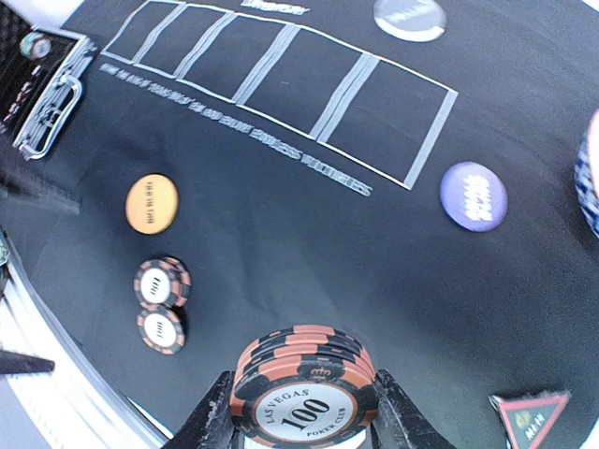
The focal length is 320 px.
1. am i right that the spot at (332, 16) is further from camera than the spot at (460, 267)
(a) No
(b) Yes
b
2. am i right that the spot at (273, 58) is further from camera than the spot at (503, 196)
(a) Yes
(b) No
a
3. am i right that the spot at (415, 425) is further from camera than the spot at (310, 308)
(a) No
(b) Yes
a
4. Where along the depth axis is the spot at (458, 175), counting from the camera?
(a) 5.7cm
(b) 13.3cm
(c) 8.7cm
(d) 20.3cm
d
